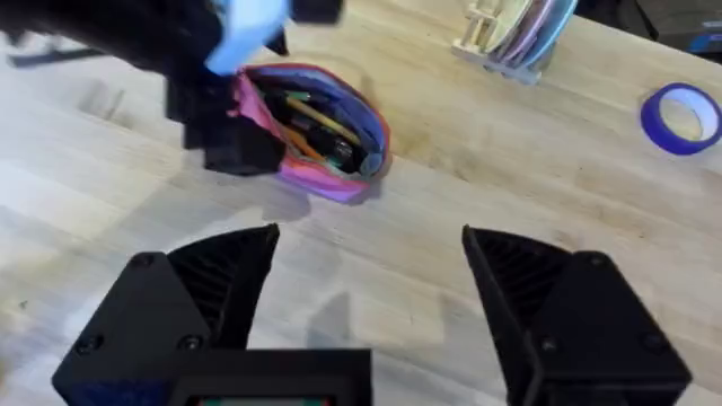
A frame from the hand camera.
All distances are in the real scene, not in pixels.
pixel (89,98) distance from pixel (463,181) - 48.0 centimetres
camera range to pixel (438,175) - 51.6 centimetres
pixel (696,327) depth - 47.7 centimetres
